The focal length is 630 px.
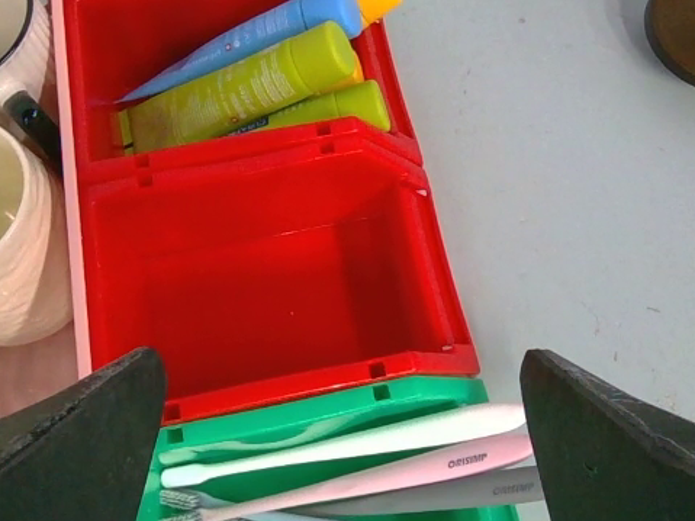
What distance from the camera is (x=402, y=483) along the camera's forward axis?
0.928 ft

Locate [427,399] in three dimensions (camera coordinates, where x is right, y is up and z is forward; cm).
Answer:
(3.5, -6.1, 27.0)

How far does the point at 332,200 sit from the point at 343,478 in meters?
0.145

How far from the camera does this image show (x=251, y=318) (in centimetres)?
35.4

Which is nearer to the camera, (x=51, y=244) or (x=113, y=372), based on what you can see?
(x=113, y=372)

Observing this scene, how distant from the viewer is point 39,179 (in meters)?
0.297

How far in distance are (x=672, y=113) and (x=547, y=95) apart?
3.17 inches

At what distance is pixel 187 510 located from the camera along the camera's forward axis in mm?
299

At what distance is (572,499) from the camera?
0.115 meters

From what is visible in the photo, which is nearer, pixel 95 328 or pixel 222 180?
pixel 95 328

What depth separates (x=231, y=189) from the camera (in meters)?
0.310

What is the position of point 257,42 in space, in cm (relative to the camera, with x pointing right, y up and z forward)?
(-4.7, 11.4, 33.3)

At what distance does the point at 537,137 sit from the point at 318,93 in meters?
0.151

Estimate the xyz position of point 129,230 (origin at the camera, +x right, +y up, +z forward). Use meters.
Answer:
(-0.112, 0.015, 0.323)

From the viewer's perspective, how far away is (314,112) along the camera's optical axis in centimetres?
32.6

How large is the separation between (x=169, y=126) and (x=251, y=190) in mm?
72

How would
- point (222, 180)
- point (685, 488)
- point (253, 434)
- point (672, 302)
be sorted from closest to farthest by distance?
point (685, 488) → point (253, 434) → point (222, 180) → point (672, 302)

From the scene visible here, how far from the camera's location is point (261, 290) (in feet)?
1.179

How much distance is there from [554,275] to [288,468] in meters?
0.188

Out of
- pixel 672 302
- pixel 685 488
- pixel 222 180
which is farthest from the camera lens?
pixel 672 302

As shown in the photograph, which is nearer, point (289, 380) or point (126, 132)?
point (289, 380)

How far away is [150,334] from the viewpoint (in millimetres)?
349

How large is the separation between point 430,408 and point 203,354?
5.19 inches
